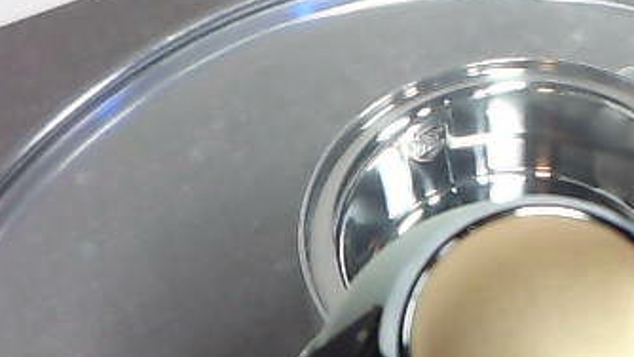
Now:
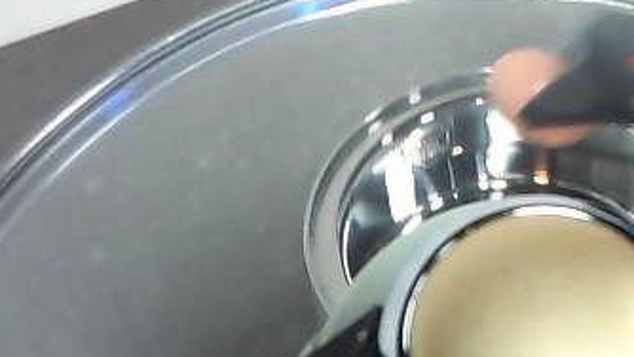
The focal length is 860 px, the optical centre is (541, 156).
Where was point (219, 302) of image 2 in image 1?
[214, 299]
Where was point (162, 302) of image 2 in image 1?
[156, 299]
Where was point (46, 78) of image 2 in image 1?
[35, 65]
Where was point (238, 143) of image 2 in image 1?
[232, 134]
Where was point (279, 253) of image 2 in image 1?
[276, 248]
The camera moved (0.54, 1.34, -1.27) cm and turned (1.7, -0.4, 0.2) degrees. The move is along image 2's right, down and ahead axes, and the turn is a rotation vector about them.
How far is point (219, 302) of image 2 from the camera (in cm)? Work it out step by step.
In image 1: (214, 299)
Lens distortion: small
With the camera's turn undone = (214, 299) rotated by (-1.7, 0.4, -0.2) degrees = (220, 326)
Disparity in y = 326 - 302 = 24 px
Pixels from centre = 326 - 156 = 170 px
Depth = (focal length × move down - pixels from centre × move ahead) / disparity = (860 × 1.34 - 170 × (-1.27)) / 24 = (1152.4 - (-215.9)) / 24 = 1368.3 / 24 = 57.0 cm
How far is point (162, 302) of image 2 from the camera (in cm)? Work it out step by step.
In image 1: (156, 299)
Lens distortion: small
With the camera's turn undone = (156, 299) rotated by (-1.7, 0.4, -0.2) degrees = (162, 326)
Disparity in y = 326 - 302 = 24 px
Pixels from centre = 326 - 156 = 170 px
Depth = (focal length × move down - pixels from centre × move ahead) / disparity = (860 × 1.34 - 170 × (-1.27)) / 24 = (1152.4 - (-215.9)) / 24 = 1368.3 / 24 = 57.0 cm
